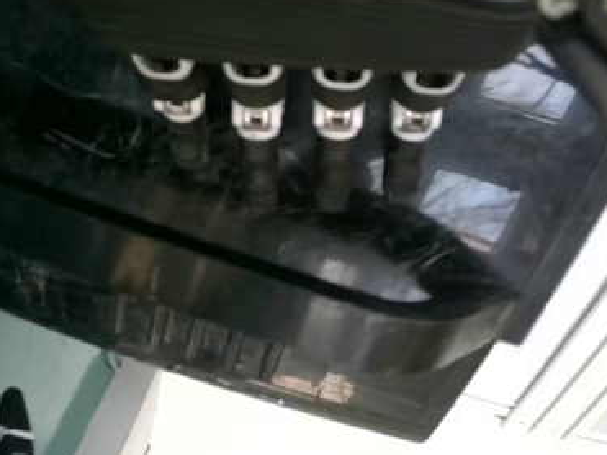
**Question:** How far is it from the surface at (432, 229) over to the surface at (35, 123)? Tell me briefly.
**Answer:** The surface at (35, 123) lies at a distance from the surface at (432, 229) of about 13.0 cm.

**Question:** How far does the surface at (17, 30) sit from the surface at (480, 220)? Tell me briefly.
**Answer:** The surface at (480, 220) and the surface at (17, 30) sit about 15.1 cm from each other.

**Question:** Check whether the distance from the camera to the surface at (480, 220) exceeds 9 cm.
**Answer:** Yes

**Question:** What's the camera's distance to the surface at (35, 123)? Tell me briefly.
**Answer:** The estimated depth of the surface at (35, 123) from the camera is 19.3 cm.

